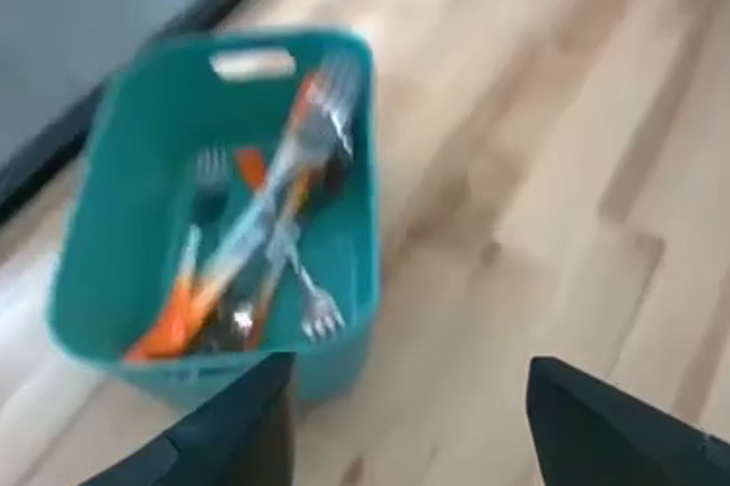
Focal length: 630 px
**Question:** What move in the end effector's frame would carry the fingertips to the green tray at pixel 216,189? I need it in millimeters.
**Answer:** left: 98 mm, down: 30 mm, forward: 288 mm

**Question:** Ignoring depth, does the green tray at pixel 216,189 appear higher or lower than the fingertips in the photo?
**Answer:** higher

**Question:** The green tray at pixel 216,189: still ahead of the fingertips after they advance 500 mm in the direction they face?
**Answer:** no

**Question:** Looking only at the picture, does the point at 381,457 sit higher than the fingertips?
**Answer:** no

